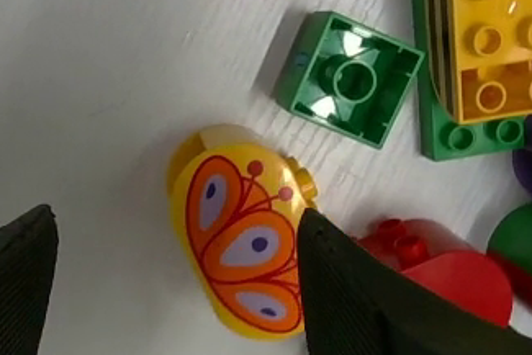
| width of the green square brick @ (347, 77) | 36 millimeters |
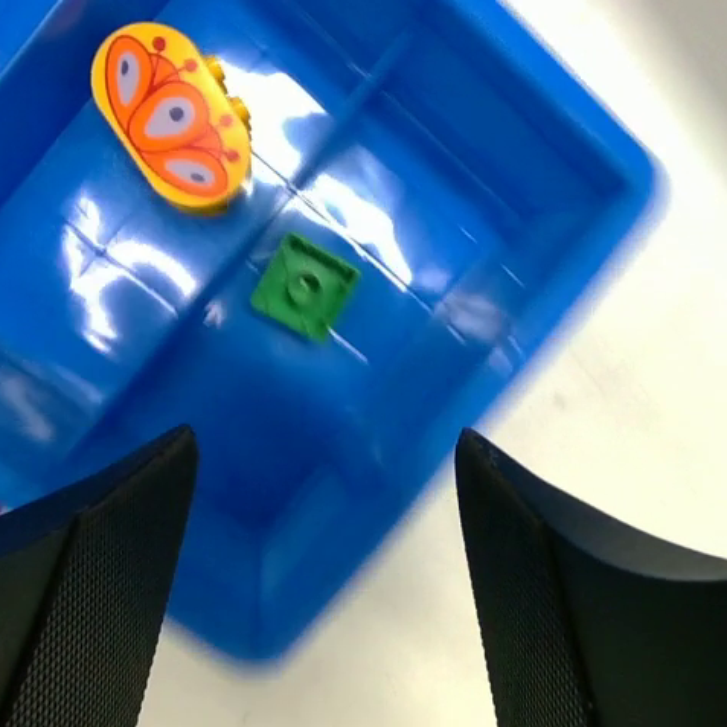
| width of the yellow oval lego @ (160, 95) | 40 millimeters |
